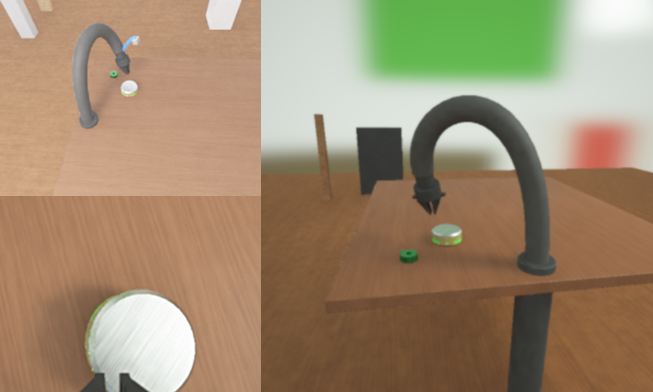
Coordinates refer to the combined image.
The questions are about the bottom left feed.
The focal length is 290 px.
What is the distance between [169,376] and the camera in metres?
0.231

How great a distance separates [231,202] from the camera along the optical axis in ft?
0.972

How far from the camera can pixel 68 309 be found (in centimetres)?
24.9

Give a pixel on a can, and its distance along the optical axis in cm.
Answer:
(142, 342), 22.8 cm

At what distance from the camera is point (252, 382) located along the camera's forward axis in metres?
0.287

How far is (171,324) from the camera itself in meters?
0.234

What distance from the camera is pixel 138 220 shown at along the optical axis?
27.0 centimetres
